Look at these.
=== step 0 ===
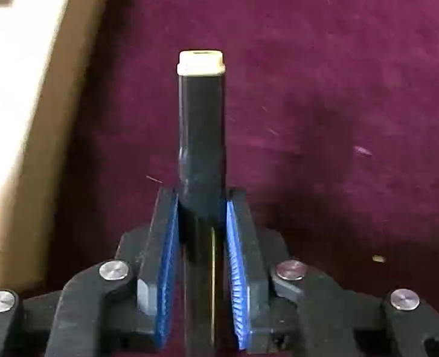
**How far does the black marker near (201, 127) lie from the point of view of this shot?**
Roughly 10.5 centimetres from the viewpoint.

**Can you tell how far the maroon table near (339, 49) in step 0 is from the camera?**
That's 15.4 centimetres.

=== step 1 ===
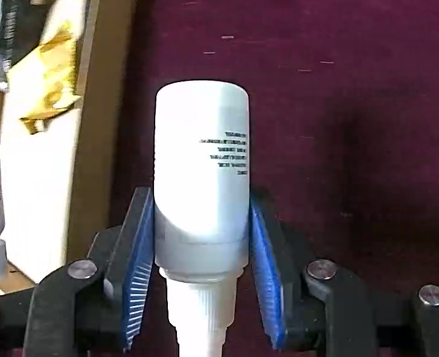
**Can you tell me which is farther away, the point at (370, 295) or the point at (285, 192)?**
Farther: the point at (285, 192)

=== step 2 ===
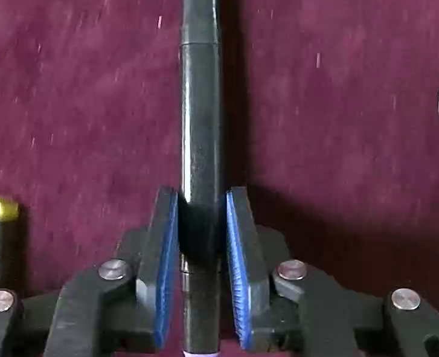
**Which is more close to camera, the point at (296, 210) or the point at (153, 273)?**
the point at (153, 273)

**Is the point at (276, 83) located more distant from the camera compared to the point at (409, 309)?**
Yes

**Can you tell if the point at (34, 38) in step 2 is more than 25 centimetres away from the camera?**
No

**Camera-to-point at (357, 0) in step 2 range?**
Looks like 10.9 centimetres.

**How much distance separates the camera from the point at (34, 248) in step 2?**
Close to 16.4 centimetres.

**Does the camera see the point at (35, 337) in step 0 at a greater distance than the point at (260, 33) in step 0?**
No

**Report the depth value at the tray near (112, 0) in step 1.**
It's 21.3 centimetres away.

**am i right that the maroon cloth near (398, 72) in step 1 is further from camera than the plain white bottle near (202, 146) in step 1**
Yes

